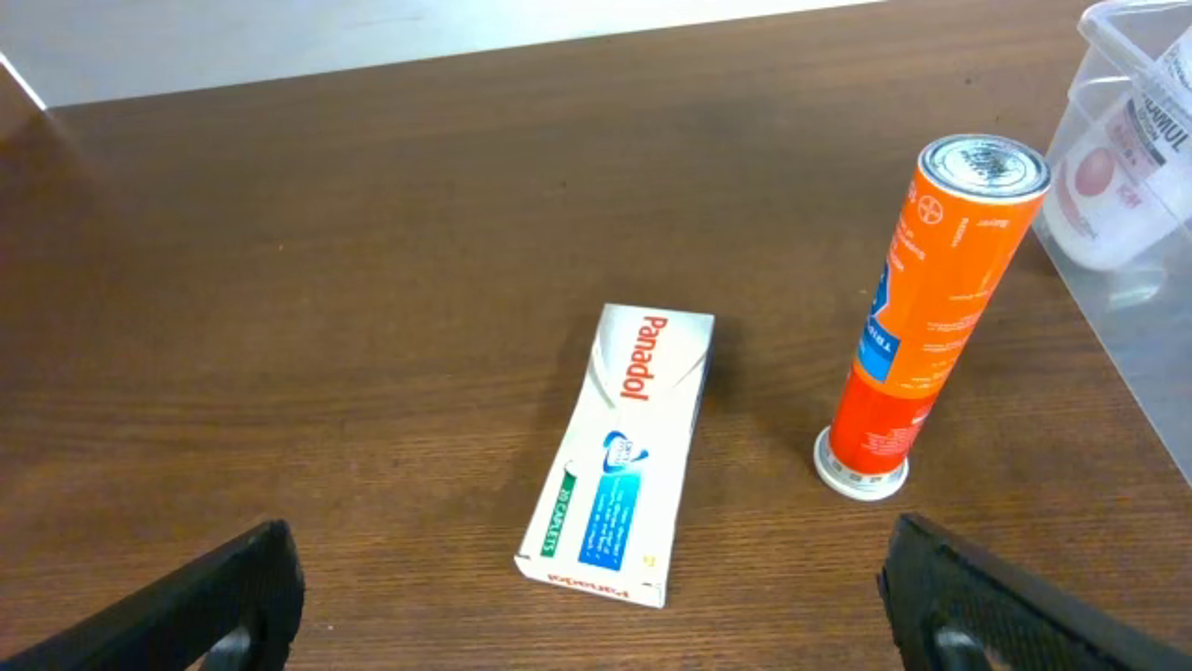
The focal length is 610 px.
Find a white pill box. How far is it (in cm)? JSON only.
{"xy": [598, 541], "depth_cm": 20.3}
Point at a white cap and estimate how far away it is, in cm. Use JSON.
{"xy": [866, 487], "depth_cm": 22.7}
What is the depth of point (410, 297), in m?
0.340
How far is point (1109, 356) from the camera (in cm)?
26.1
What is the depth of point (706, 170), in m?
0.391
